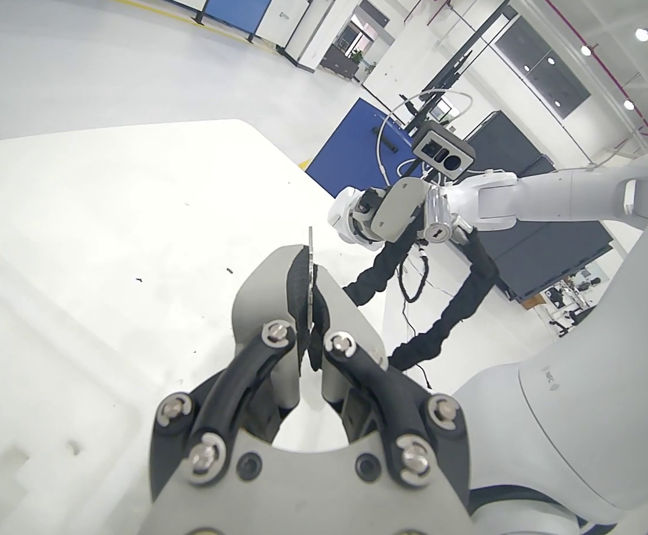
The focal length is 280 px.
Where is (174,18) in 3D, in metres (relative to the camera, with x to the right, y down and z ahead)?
(-1.724, -2.888, 2.994)

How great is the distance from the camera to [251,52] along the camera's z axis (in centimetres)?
410.6

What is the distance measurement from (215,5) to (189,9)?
1.161 feet

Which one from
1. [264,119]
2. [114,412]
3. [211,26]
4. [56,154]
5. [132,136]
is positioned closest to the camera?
[114,412]

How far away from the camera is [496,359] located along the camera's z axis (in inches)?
102.41

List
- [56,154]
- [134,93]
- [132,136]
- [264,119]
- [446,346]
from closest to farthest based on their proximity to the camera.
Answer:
[56,154] < [132,136] < [134,93] < [446,346] < [264,119]

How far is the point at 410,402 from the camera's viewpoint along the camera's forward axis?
0.241 ft

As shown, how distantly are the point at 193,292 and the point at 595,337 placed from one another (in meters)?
0.503

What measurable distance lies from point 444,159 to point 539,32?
22.779 ft

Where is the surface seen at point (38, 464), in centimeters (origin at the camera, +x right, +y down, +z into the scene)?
(-19.3, 13.3, 16.0)

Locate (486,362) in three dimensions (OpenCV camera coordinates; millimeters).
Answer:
(1413, 822, 2423)

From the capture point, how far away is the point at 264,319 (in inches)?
3.89

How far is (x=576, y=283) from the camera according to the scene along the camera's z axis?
561.0 cm

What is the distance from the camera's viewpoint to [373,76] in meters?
6.090

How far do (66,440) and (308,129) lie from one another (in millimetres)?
3682

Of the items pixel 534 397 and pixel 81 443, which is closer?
pixel 81 443

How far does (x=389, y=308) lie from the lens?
6.406 feet

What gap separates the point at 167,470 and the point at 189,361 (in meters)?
0.251

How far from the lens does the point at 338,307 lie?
4.20 inches

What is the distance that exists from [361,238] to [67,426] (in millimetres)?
353

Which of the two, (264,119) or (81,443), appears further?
(264,119)

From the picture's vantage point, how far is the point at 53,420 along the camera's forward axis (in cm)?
18.3

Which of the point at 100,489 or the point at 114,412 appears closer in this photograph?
the point at 100,489
